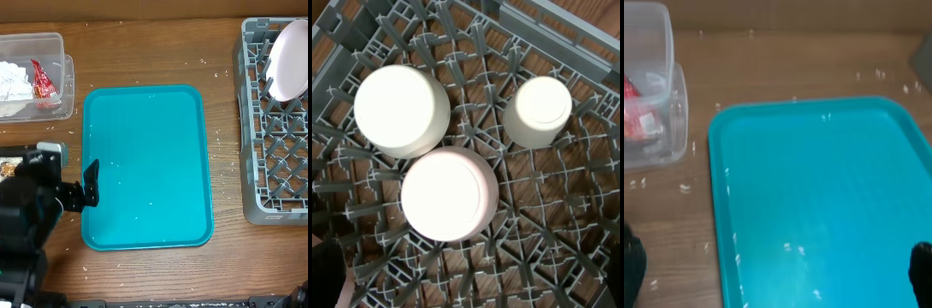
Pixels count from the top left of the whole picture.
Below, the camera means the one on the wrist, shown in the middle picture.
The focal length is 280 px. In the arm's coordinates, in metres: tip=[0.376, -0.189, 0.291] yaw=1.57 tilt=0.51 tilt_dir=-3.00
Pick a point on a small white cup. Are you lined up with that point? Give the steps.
Small white cup: at (540, 111)
Going straight down, the gripper lands at: (491, 200)
Offset right in the image ≈ 0.049 m
Offset up in the image ≈ 0.092 m
Image right, in the arm's axes = (cos(yaw), sin(yaw)) = (cos(1.57), sin(1.57)) = (0.001, 1.000)
Image up, in the arm's axes = (-sin(yaw), cos(yaw)) = (-1.000, 0.001)
Move = offset right · image right + offset up · image up = 0.049 · (0.001, 1.000) + 0.092 · (-1.000, 0.001) = (-0.092, 0.049) m
New position = tip + move = (0.376, -0.189) + (-0.092, 0.049) = (0.284, -0.140) m
Length of the move = √((-0.092)² + 0.049²) = 0.104 m
Lined up (within 0.02 m)? 0.104 ≥ 0.02, so no
